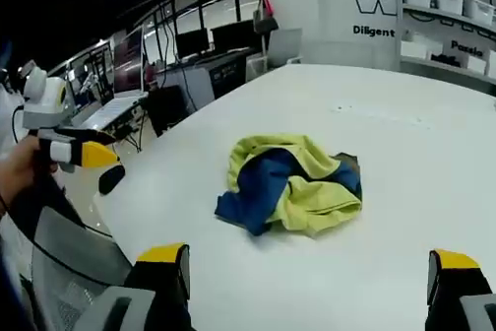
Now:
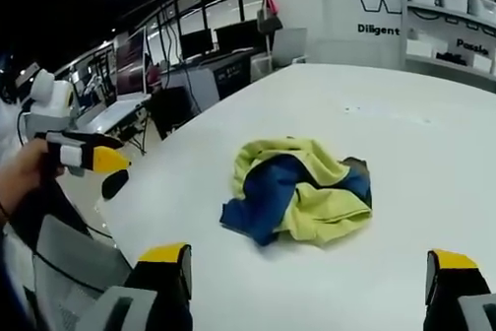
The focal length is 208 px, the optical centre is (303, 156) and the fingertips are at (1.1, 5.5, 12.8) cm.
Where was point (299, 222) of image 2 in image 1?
[291, 213]
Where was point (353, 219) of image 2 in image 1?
[343, 210]
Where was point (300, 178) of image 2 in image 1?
[293, 172]
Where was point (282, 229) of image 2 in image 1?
[275, 219]
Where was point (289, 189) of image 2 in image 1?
[281, 182]
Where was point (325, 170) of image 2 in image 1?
[316, 164]
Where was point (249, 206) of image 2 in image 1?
[243, 198]
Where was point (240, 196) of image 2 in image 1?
[234, 189]
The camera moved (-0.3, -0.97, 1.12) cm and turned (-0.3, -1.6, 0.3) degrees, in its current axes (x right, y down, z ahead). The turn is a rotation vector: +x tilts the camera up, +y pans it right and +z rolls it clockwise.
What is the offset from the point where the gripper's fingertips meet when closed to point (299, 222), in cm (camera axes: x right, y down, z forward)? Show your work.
Match in image 1: (291, 213)
Lens distortion: small
Corrected for the turn = (291, 213) rotated by (0.3, 1.6, -0.3) degrees = (297, 212)
Disparity in y = 212 - 222 = -10 px
Pixels from centre = 212 - 156 = 56 px
Depth = (focal length * move down - pixels from centre * move ahead) / disparity = (208 * (-0.97) - 56 * 1.12) / (-10) = (-201.76 - 62.72) / (-10) = -264.48 / (-10) = 26.4 cm
Right of the camera: about -0.6 cm
Down from the camera: about 8.7 cm
Offset = (right, down, depth) - fingertips = (-0.6, 8.7, 26.4) - (1.1, 5.5, 12.8) = (-1.7, 3.2, 13.6) cm
Would closing now pinch that exact spot? no
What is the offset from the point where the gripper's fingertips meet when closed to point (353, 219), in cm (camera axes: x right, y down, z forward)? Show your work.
Match in image 1: (343, 210)
Lens distortion: small
Corrected for the turn = (343, 210) rotated by (0.3, 1.6, -0.3) degrees = (349, 209)
Disparity in y = 209 - 219 = -10 px
Pixels from centre = 209 - 156 = 53 px
Depth = (focal length * move down - pixels from centre * move ahead) / disparity = (208 * (-0.97) - 53 * 1.12) / (-10) = (-201.76 - 59.36) / (-10) = -261.12 / (-10) = 26.1 cm
Right of the camera: about 6.6 cm
Down from the camera: about 8.3 cm
Offset = (right, down, depth) - fingertips = (6.6, 8.3, 26.1) - (1.1, 5.5, 12.8) = (5.5, 2.8, 13.3) cm
Would closing now pinch that exact spot? no
